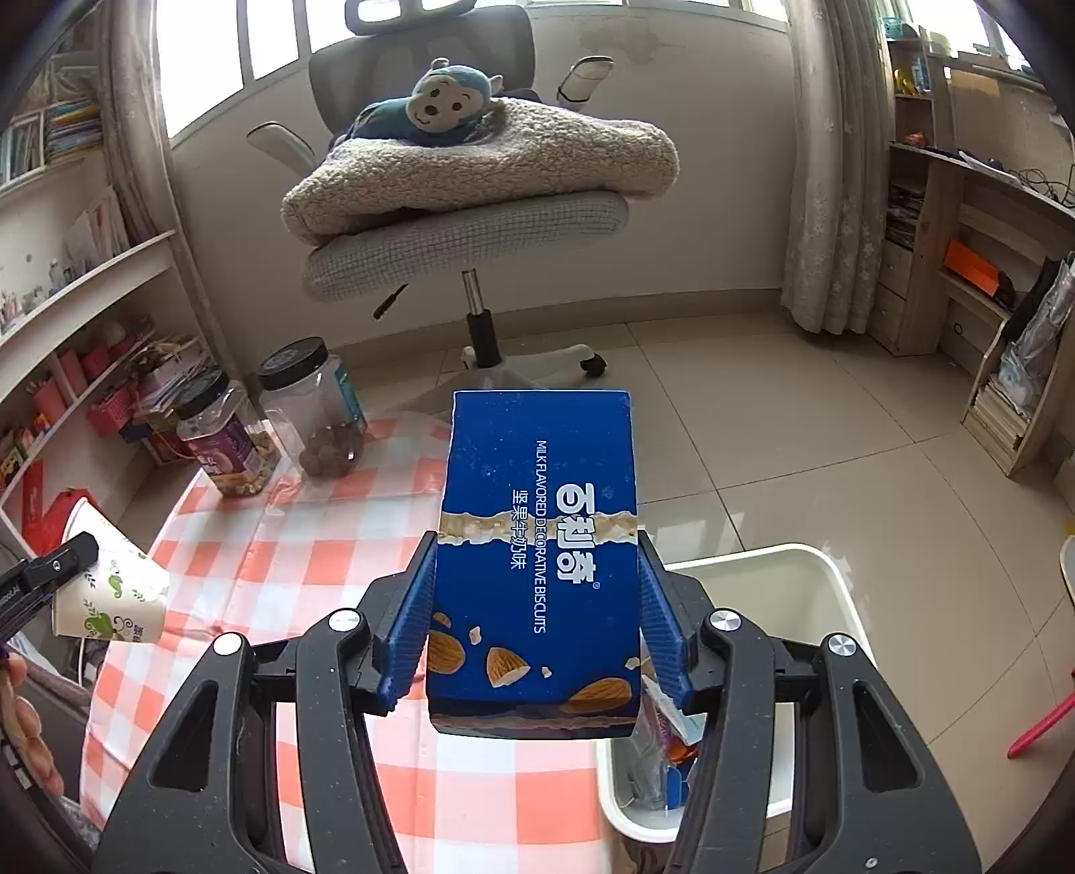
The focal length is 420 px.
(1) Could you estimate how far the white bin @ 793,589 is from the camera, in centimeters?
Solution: 32.3 centimeters
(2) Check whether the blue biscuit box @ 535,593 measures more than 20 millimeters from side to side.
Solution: yes
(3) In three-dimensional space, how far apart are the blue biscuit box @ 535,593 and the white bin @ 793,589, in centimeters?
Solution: 34.6 centimeters
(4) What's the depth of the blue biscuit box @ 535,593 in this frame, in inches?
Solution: 4.0 inches
